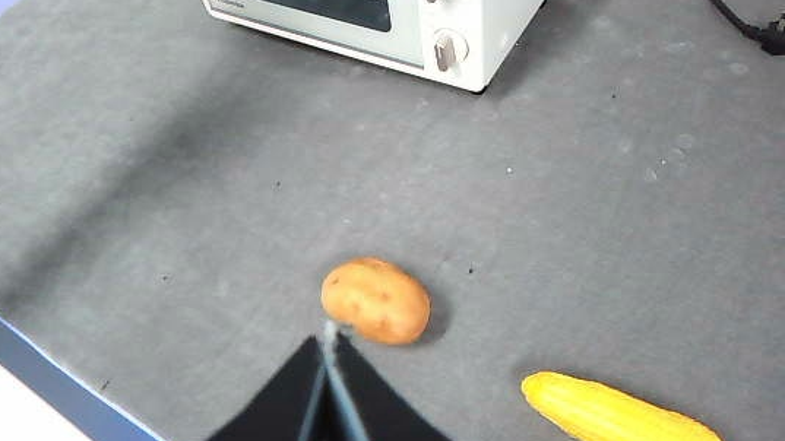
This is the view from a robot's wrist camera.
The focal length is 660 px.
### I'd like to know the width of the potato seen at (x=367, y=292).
~60 mm

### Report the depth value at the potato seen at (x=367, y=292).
~509 mm

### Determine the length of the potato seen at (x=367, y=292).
~87 mm

